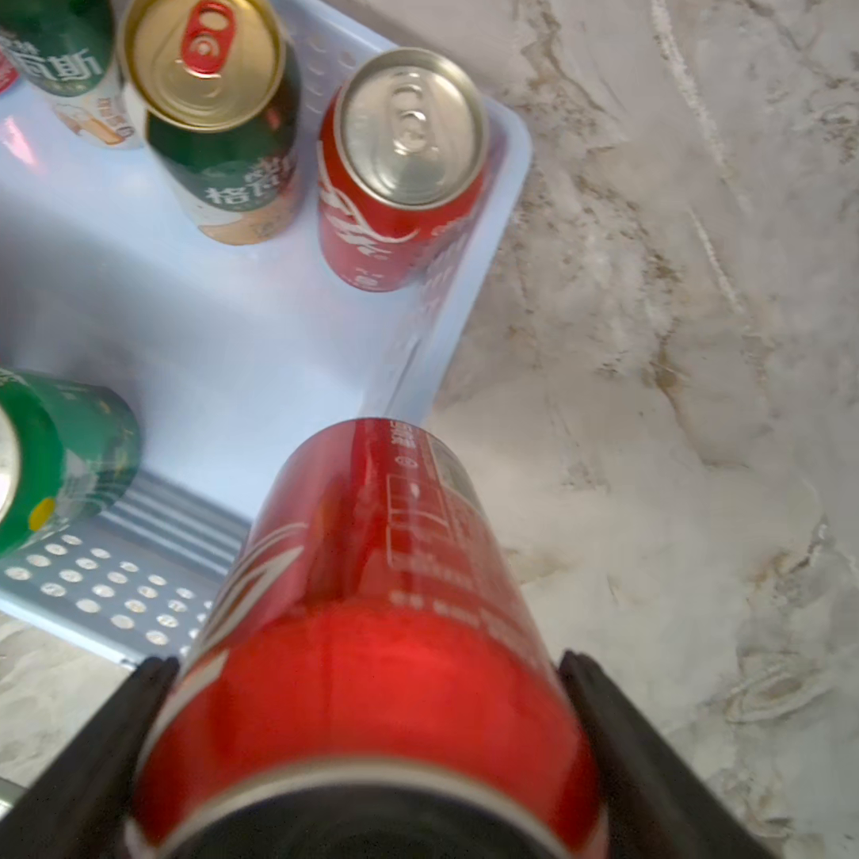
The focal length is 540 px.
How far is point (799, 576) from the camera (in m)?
0.32
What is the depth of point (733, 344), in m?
0.33
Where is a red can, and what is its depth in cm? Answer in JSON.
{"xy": [368, 718], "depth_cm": 6.0}
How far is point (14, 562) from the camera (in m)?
0.21
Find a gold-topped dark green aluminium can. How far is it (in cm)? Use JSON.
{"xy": [204, 48], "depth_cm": 17.9}
